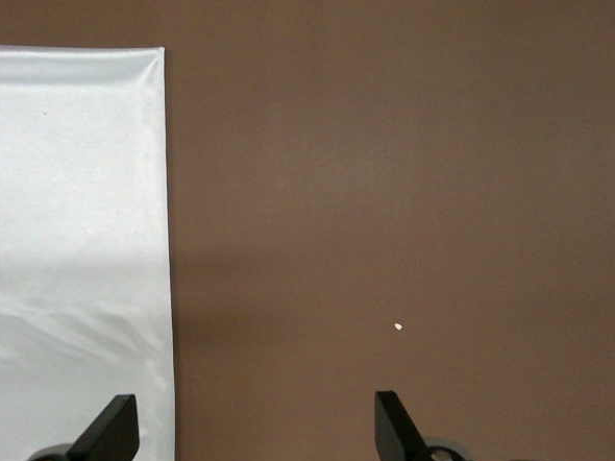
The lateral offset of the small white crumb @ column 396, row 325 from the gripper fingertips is 167 millimeters right.
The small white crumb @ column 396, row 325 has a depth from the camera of 547 millimeters.
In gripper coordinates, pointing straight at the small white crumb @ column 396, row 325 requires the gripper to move down.
